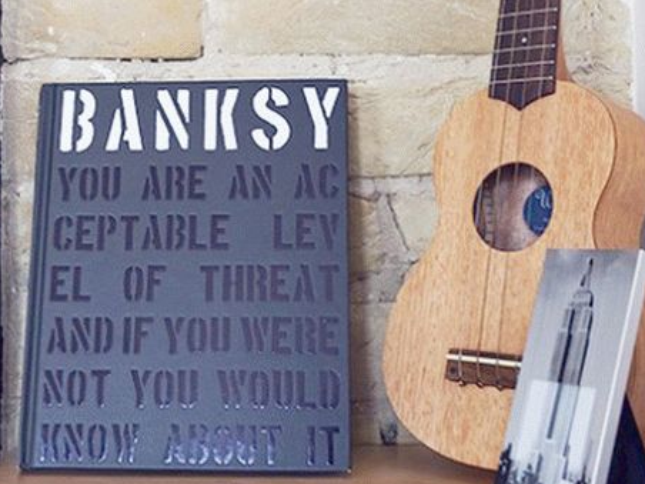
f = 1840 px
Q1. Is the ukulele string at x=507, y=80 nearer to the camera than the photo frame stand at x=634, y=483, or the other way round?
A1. The photo frame stand

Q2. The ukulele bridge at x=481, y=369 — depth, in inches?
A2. Roughly 45.0in

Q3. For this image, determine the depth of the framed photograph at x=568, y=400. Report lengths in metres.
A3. Roughly 0.994m

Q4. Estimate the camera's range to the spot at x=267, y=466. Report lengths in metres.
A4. Roughly 1.195m

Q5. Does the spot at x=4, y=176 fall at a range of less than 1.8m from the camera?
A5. Yes

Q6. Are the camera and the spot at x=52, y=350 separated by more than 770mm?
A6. Yes

